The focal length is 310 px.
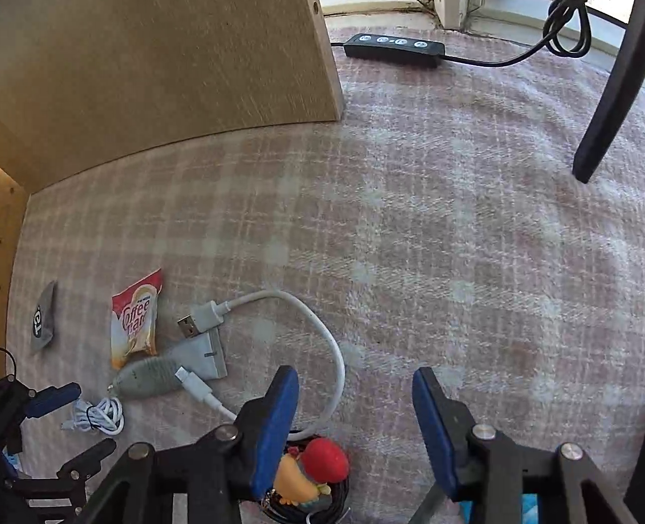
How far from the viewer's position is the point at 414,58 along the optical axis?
0.530ft

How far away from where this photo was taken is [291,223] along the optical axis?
0.169 m

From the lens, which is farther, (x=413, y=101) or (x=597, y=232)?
(x=413, y=101)

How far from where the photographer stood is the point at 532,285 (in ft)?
0.408

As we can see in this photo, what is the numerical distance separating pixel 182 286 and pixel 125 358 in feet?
0.232

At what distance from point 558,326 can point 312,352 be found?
125mm

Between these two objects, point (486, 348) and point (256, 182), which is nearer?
point (486, 348)

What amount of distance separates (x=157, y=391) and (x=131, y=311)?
2.33 inches

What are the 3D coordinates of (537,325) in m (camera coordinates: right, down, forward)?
(0.102, 0.028, 0.119)

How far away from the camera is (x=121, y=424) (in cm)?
17.5

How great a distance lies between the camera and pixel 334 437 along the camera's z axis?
5.35 inches

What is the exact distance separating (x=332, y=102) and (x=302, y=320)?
12.3 centimetres

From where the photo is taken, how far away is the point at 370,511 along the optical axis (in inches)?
4.73

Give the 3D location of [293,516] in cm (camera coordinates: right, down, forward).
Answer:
(-1.9, 13.0, 12.0)

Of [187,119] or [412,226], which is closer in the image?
[412,226]

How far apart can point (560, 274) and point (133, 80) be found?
0.283 metres

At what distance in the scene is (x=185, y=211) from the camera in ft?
0.646

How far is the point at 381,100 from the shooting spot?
173 millimetres

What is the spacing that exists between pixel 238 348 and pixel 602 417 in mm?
205

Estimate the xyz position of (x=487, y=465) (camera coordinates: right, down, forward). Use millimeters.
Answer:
(38, 48, 54)

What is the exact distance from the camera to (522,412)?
11.1cm
